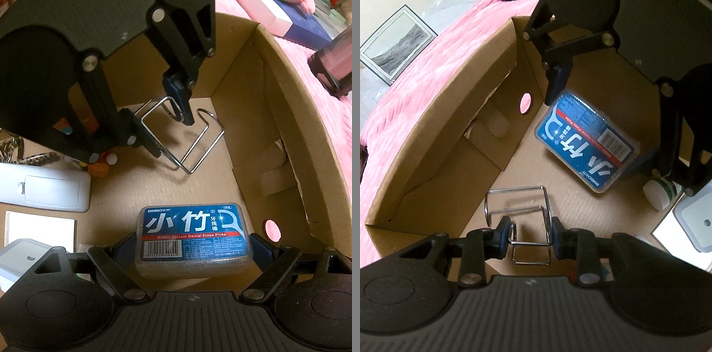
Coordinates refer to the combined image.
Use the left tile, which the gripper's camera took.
From one end to the other, the dental floss pick box at [193, 233] is roughly 6.7 cm.
